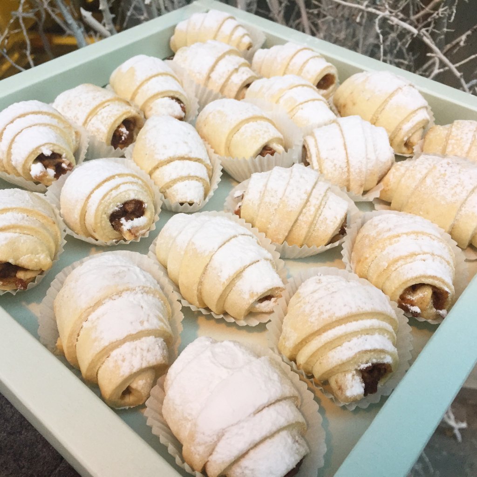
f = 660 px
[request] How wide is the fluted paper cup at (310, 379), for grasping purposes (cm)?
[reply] It's about 6.6 cm across.
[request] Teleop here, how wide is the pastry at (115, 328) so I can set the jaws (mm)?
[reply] About 49 mm across.
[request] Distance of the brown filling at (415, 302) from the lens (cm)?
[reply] Its depth is about 30.7 cm.
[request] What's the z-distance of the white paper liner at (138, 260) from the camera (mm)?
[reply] 323 mm, roughly.
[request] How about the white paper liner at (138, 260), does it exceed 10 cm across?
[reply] Nope
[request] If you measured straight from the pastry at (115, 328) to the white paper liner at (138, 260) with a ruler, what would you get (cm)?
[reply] 5.6 cm or so.
